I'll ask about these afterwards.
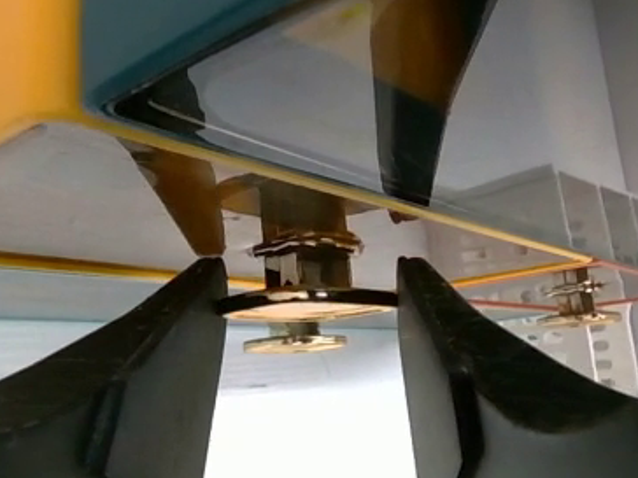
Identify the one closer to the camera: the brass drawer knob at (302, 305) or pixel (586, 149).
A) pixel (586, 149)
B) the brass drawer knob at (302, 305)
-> A) pixel (586, 149)
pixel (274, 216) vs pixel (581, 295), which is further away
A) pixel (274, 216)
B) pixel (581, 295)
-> B) pixel (581, 295)
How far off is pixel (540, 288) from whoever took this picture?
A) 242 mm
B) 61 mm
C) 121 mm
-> A) 242 mm
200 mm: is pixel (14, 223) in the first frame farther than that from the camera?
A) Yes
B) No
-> B) No
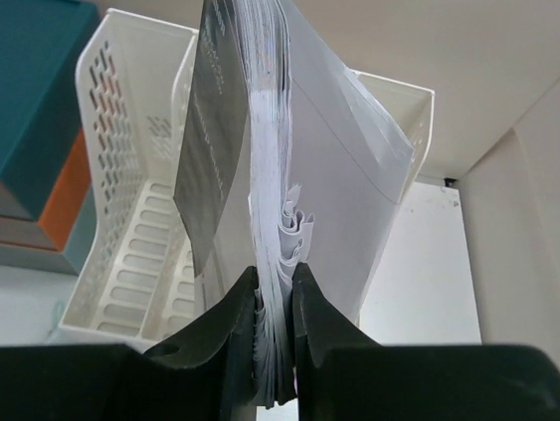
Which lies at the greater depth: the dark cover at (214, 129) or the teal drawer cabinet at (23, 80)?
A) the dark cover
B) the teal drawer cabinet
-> B) the teal drawer cabinet
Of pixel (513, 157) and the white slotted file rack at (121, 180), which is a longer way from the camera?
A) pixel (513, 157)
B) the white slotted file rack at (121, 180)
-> A) pixel (513, 157)
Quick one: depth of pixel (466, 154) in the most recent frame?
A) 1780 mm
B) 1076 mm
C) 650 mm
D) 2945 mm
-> C) 650 mm
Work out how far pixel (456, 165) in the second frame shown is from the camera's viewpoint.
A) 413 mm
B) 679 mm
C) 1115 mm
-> B) 679 mm
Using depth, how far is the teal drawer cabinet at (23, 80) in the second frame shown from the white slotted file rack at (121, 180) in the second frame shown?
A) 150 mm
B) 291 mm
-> A) 150 mm
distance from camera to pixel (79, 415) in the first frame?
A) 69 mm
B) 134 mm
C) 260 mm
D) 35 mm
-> A) 69 mm
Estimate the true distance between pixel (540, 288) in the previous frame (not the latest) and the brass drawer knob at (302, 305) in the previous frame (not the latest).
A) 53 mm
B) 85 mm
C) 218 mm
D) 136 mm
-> D) 136 mm
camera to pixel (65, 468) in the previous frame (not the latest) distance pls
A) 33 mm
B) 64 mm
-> B) 64 mm
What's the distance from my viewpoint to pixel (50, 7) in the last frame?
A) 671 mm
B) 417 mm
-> B) 417 mm
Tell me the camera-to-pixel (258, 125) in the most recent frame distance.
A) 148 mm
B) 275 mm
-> A) 148 mm
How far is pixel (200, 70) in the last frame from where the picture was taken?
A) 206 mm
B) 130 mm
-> A) 206 mm
